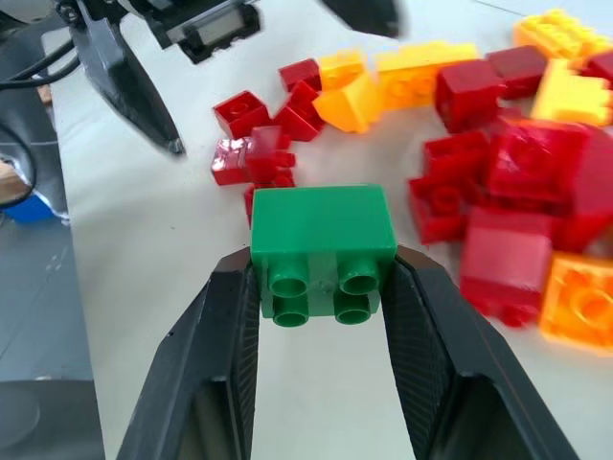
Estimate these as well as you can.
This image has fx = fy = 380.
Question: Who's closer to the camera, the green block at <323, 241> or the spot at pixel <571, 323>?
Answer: The green block at <323, 241>.

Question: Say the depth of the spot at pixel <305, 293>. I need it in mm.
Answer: ~97 millimetres.

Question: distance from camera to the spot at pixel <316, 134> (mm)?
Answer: ~254 millimetres.

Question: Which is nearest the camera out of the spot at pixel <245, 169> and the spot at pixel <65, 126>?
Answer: The spot at pixel <245, 169>.

